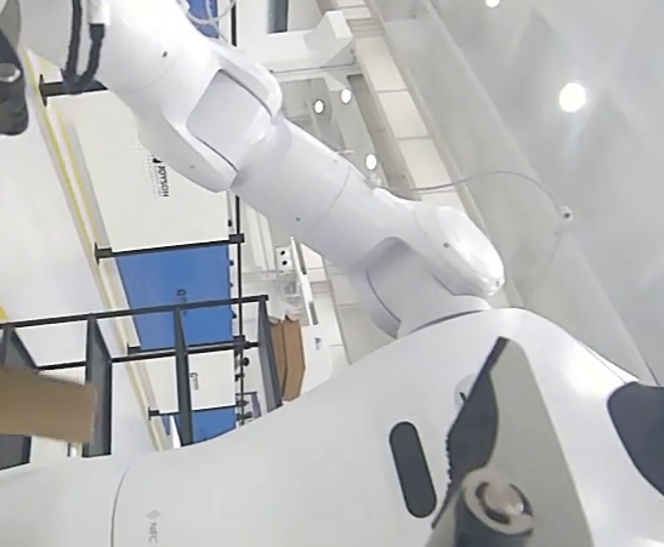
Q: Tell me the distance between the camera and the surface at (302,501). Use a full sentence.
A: The depth of the surface at (302,501) is 1.5 feet.
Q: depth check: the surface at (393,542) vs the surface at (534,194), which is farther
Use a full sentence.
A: Comparing the surface at (534,194) and the surface at (393,542), the more distant object is the surface at (534,194).
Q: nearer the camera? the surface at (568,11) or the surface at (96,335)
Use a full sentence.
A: Between the surface at (568,11) and the surface at (96,335), the one more in the foreground is the surface at (96,335).
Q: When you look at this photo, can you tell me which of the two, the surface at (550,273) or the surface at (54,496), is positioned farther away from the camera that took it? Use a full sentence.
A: Checking the surface at (550,273) against the surface at (54,496), the farther from the camera turns out to be the surface at (550,273).
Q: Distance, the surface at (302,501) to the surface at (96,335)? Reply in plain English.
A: Straight-line distance, the surface at (302,501) to the surface at (96,335): 6.0 feet.
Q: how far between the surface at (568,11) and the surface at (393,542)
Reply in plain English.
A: Straight-line distance, the surface at (568,11) to the surface at (393,542): 17.2 feet.
